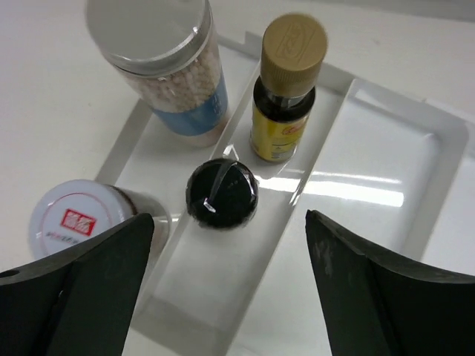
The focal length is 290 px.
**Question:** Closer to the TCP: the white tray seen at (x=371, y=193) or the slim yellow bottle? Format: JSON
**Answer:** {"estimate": "slim yellow bottle"}

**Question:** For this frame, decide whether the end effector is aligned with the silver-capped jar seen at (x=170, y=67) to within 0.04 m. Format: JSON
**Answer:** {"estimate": false}

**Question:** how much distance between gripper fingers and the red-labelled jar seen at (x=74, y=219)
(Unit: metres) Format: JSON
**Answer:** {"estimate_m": 0.097}

